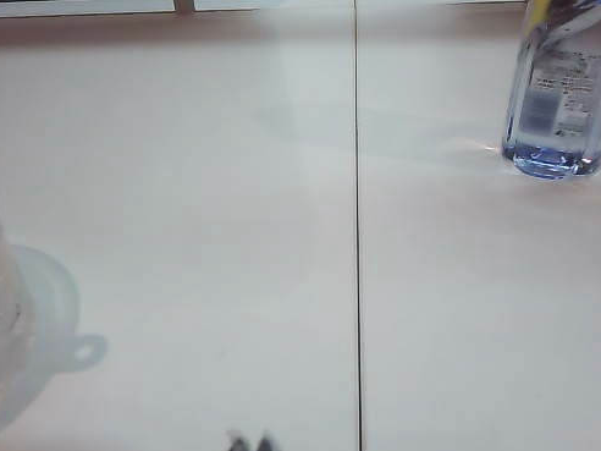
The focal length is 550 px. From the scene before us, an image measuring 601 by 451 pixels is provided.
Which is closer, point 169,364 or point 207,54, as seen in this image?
point 169,364

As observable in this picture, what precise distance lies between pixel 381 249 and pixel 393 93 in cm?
20.2

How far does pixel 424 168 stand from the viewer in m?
0.37

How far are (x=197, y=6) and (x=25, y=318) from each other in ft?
1.64

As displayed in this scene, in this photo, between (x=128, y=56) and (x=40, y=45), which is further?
(x=40, y=45)

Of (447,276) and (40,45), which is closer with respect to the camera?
(447,276)

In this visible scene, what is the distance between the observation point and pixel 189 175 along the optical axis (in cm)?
38.0

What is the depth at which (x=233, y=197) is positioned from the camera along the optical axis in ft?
1.17

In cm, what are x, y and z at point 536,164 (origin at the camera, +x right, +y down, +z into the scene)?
(15.1, -3.9, 35.5)

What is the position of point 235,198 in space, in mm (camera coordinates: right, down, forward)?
(-42, -17, 355)

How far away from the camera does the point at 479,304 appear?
0.27 meters

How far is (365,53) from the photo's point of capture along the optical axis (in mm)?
535

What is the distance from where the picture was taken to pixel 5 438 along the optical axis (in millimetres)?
227

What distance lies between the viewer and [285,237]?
0.32 metres

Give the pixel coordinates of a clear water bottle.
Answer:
(574, 64)

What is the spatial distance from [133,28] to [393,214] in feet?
1.43

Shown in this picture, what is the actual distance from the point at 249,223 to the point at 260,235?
1.5cm

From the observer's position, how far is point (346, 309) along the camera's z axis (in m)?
0.27
